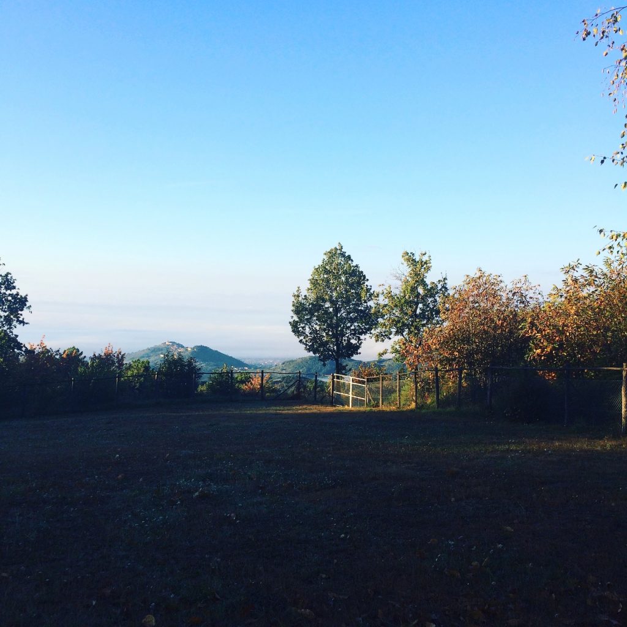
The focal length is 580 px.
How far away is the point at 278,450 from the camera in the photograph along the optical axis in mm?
15344

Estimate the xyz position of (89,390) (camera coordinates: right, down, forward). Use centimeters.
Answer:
(-1253, 430, 3269)

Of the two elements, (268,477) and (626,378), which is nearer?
(268,477)

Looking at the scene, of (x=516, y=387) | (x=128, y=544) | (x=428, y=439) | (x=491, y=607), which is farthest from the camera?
(x=516, y=387)

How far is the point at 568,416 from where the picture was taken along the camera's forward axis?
19.9 meters

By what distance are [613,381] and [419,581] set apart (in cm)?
1493

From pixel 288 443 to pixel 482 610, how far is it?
1164 centimetres

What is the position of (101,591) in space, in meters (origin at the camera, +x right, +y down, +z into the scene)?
(-2.17, 2.85, 5.98)

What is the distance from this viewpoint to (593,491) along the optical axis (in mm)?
9820

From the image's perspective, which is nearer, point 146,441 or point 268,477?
point 268,477

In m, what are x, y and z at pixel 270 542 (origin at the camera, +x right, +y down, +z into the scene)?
(-0.56, 2.97, 7.57)

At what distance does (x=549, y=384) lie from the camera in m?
20.9

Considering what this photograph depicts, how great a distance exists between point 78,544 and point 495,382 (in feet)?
64.0

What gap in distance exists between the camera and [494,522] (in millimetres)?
8203

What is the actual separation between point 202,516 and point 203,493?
1366mm

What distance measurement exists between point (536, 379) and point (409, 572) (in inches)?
656

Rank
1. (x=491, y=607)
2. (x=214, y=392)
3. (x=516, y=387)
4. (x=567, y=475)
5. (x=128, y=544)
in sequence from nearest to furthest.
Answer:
1. (x=491, y=607)
2. (x=128, y=544)
3. (x=567, y=475)
4. (x=516, y=387)
5. (x=214, y=392)

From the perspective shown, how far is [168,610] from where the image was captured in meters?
5.57

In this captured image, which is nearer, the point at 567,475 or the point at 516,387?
the point at 567,475

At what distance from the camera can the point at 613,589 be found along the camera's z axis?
230 inches

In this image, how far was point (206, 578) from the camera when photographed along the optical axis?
6281 millimetres

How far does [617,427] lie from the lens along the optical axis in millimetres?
18031

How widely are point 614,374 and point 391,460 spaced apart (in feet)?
41.6
